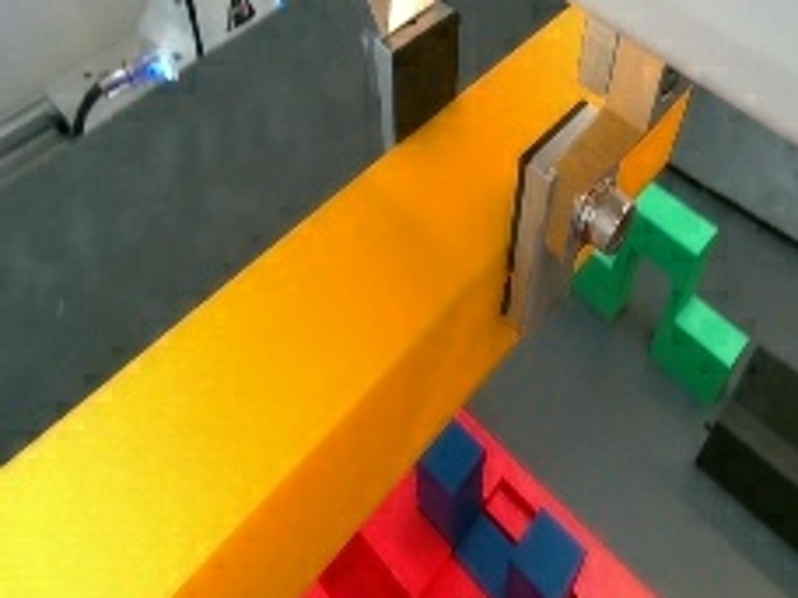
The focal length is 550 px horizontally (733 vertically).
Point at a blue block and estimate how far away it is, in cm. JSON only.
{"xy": [474, 477], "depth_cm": 32.0}
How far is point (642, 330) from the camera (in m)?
0.493
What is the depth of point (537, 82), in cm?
16.5
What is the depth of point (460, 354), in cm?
13.9
